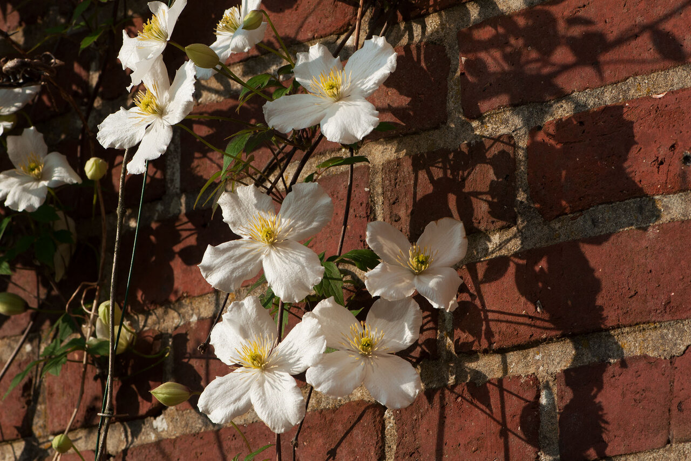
[request] Quick one: point (225,89) nearer the lens than the red brick at (452,187)?
[reply] no
[request] At what distance from the camera does the green leaf at (342,161) appear (centimetres)? Roughly is fine. Digits only.
[reply] 75
[request] How far away does the flower center at (364,339) sit from the point where this was shot (centimetres)? Roughly is fine. Digits only.
[reply] 71
[request] Find the distance between the white petal at (241,328) and the camera. Measure in centimetres. Roughly is fine. Digits only.
[reply] 72
[request] Compute the depth of the white clematis flower at (261,366) in camera coordinates. Measure in centimetres. Roughly is fine. Digits only.
[reply] 71
[request] Which is at less depth: the green flower bud at (171,393) or point (96,343)?
[reply] green flower bud at (171,393)
[request] In this image, is point (614,162) over 200 centimeters away from the camera?
[reply] no
[request] Point (564,131) is how far from the camera (centimetres)? Roughly is fine. Digits only.
[reply] 73
